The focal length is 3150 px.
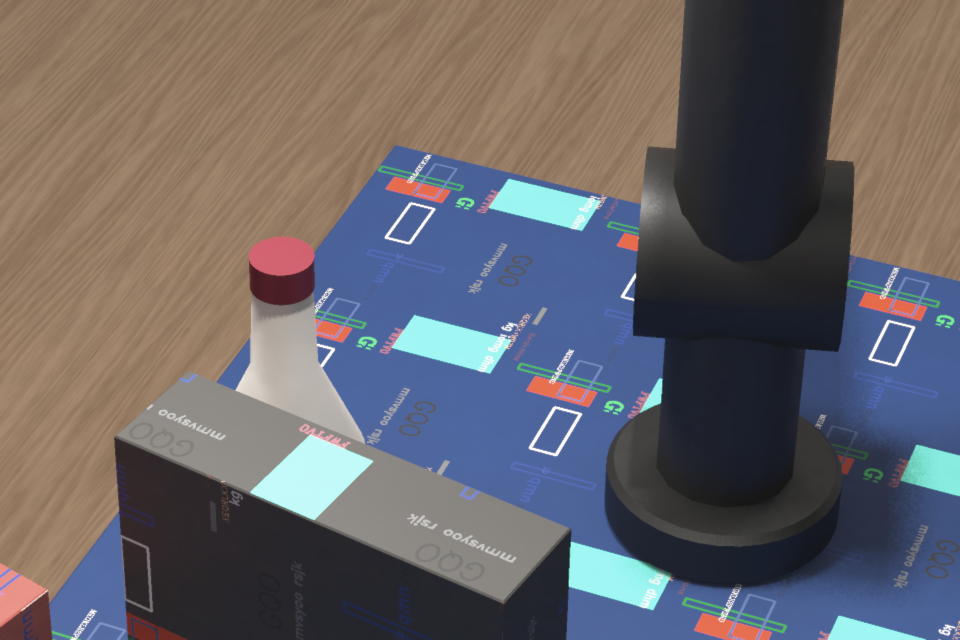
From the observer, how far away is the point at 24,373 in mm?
2850

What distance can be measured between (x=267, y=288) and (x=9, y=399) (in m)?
1.425

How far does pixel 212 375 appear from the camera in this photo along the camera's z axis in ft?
9.358

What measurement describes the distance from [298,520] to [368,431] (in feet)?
1.605

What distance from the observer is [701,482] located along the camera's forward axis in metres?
1.708

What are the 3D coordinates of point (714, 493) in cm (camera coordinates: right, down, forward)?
(12.7, 9.4, 171.0)

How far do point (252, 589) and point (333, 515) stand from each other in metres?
0.067

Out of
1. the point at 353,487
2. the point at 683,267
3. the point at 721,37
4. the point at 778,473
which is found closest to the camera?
the point at 353,487

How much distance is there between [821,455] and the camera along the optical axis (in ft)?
5.743

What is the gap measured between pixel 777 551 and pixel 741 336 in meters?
0.136

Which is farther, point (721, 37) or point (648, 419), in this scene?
point (648, 419)

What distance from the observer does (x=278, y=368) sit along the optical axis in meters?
1.461

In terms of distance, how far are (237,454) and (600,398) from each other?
1.701 feet

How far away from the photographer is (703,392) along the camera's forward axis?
5.483 feet

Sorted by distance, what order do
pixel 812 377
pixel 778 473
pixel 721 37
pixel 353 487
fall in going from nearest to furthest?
pixel 353 487 → pixel 721 37 → pixel 778 473 → pixel 812 377

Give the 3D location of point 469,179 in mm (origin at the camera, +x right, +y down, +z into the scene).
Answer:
(-7, -90, 2018)

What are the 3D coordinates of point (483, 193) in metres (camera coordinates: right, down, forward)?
(0.002, -0.080, 2.006)

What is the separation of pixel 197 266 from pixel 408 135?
0.299m

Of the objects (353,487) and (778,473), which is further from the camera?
(778,473)

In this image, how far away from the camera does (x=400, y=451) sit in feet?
5.910

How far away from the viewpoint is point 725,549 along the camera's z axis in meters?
1.696

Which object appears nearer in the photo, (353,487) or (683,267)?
(353,487)

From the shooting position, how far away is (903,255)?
301.8cm
